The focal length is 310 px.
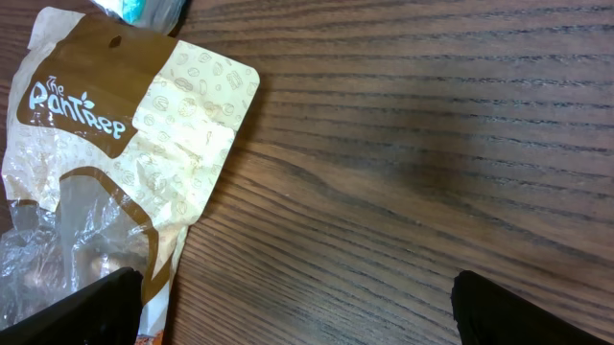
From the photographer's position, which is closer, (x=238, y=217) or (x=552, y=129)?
(x=552, y=129)

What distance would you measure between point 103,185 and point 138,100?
0.139 ft

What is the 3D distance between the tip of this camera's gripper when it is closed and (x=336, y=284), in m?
0.05

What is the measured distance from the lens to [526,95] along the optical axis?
10.7 centimetres

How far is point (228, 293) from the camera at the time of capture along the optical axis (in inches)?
6.40

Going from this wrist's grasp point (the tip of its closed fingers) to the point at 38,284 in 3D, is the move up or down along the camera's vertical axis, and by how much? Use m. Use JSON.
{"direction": "down", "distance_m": 0.028}

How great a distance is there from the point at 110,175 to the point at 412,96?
13.4 cm

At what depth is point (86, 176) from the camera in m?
0.15

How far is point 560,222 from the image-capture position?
10.6 centimetres

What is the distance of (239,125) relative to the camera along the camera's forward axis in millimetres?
131

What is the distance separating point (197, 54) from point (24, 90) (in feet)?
0.31

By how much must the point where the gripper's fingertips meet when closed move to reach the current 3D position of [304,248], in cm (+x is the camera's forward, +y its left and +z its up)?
(4.9, 0.0, -0.1)

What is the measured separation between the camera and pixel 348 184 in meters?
0.13

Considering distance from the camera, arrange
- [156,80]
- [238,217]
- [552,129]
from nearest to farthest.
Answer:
[552,129], [156,80], [238,217]

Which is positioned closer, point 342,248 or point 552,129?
point 552,129

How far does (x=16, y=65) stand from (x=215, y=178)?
204 millimetres

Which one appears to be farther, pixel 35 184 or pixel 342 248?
pixel 35 184

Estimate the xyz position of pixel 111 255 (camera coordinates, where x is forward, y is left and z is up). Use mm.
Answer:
(152, 95, -42)

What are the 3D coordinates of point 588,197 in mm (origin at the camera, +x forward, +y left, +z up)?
(102, -94, -9)

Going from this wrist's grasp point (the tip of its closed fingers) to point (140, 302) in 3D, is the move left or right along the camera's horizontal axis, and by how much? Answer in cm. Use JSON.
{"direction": "left", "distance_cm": 4.9}

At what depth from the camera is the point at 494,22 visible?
0.358ft

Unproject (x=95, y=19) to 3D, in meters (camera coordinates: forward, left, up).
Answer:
(0.158, 0.107, 0.078)

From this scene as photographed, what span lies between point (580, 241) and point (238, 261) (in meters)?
0.14

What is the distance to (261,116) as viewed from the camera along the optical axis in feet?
0.48

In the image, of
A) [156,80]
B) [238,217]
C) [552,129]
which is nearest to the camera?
[552,129]

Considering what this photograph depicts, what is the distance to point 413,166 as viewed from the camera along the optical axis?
123 millimetres
